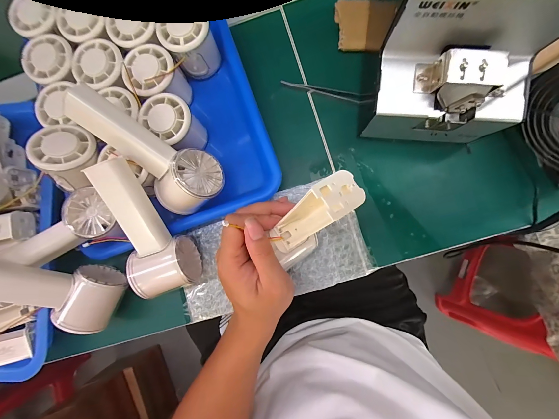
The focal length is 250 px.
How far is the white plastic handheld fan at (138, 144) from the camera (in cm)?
25.4
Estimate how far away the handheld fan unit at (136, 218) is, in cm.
26.5
